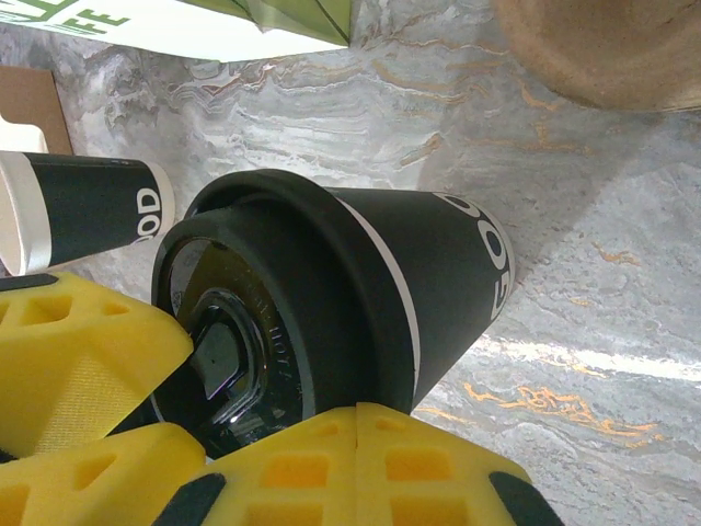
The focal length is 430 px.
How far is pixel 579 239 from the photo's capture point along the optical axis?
0.160 m

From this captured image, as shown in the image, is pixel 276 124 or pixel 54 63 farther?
pixel 54 63

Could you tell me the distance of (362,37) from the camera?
20.4 centimetres

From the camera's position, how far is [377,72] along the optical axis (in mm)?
202

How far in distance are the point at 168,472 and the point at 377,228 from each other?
0.215 ft

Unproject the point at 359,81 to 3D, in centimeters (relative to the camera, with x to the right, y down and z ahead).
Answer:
(0.4, -8.9, 20.9)

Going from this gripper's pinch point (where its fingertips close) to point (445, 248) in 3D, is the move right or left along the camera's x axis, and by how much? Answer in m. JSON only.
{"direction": "right", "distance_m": 0.025}

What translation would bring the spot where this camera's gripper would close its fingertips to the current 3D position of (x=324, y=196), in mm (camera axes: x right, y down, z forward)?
(-7, -51, 4)

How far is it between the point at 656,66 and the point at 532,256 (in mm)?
92

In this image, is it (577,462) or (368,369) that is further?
(577,462)

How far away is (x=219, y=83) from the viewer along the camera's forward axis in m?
0.281

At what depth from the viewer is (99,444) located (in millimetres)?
74

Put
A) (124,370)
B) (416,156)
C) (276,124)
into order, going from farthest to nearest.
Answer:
1. (276,124)
2. (416,156)
3. (124,370)

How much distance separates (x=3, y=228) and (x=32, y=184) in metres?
0.059

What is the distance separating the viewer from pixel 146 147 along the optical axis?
364mm

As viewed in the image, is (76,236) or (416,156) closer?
(416,156)

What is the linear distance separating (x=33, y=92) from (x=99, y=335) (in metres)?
0.492

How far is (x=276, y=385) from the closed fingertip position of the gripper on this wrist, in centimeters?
2.1

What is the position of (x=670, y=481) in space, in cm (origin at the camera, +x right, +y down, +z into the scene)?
(11.8, 8.0, 15.6)

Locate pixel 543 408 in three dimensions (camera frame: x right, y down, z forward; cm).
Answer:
(8.2, 6.2, 18.2)

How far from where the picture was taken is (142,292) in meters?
0.428

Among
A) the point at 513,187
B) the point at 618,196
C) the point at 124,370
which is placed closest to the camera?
the point at 124,370

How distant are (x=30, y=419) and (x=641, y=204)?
0.629 feet

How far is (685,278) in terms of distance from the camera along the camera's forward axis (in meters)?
0.141

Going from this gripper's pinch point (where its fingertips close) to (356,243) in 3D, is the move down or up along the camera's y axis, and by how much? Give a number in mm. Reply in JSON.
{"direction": "up", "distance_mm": 40}

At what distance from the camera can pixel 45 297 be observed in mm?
104

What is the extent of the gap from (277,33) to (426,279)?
0.442ft
